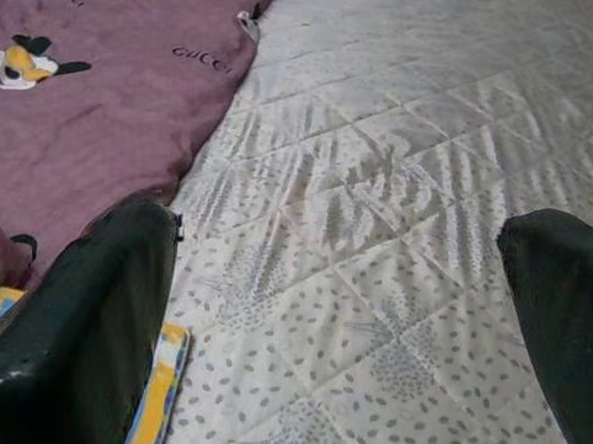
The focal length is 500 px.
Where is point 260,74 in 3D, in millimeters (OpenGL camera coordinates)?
(-55, 229, -764)

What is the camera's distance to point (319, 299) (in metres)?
0.486

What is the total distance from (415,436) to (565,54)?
2.630 feet

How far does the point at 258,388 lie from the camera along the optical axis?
0.420 meters

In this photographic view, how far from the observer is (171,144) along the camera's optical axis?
589 mm

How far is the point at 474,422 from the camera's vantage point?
1.360ft

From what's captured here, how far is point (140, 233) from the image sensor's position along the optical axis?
8.0cm

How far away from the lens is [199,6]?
2.768 feet

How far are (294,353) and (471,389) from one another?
156 millimetres

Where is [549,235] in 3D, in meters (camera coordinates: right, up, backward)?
(0.044, -0.002, -0.085)

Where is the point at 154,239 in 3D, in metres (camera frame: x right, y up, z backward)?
(-0.024, -0.003, -0.084)

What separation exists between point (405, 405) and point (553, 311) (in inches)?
14.42

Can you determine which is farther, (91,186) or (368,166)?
(368,166)

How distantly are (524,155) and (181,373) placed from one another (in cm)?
53.0

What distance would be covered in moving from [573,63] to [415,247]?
594 mm

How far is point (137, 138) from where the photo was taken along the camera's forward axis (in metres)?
0.591

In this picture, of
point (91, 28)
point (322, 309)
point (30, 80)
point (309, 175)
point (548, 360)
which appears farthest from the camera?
point (91, 28)

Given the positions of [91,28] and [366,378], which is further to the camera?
[91,28]

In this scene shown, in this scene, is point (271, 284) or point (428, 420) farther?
point (271, 284)

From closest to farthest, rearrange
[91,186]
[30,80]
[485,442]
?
[485,442] → [91,186] → [30,80]

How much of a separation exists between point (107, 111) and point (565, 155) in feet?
2.038

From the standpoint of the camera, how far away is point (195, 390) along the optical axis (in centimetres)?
41.4

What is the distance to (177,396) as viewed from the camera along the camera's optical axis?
0.410m
